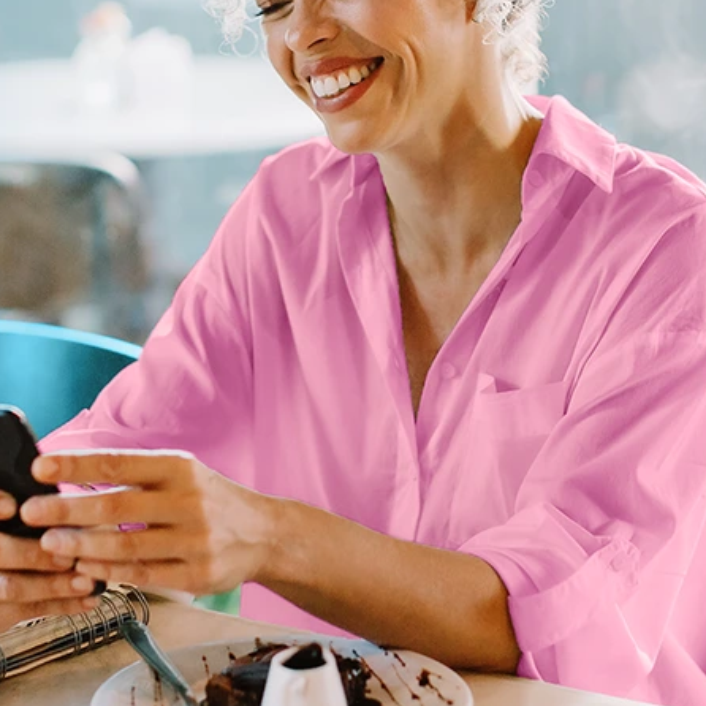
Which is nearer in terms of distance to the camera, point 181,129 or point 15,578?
point 15,578

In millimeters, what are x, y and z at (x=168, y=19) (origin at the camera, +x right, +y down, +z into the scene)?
(-308, -557, 2714)

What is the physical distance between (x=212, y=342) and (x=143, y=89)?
117cm

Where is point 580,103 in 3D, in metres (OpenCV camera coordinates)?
(0.32, -0.35, 2.32)

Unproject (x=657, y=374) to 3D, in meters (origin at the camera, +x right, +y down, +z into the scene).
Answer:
(0.24, 0.02, 1.32)

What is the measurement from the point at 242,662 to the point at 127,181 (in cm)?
165

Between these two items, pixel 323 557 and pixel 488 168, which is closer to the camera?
pixel 323 557

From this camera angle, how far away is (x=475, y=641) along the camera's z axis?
1.20 m

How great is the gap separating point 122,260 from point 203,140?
0.30 m

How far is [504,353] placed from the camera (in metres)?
1.44

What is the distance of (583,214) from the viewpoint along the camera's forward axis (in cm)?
145

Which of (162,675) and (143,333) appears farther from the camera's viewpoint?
(143,333)

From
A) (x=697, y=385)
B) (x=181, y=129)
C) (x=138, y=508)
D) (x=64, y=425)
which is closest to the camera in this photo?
(x=138, y=508)

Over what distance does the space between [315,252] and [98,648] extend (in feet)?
1.70

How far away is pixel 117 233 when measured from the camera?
275 centimetres

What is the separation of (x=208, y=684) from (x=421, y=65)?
0.64 metres

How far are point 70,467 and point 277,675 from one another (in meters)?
0.20

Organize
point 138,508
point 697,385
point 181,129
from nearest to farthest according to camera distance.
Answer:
point 138,508 → point 697,385 → point 181,129

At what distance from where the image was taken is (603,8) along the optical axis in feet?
7.40

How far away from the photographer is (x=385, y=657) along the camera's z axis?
3.82 feet

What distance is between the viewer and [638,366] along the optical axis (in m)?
1.33

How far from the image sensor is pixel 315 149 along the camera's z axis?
5.56 ft

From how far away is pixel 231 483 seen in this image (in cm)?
117
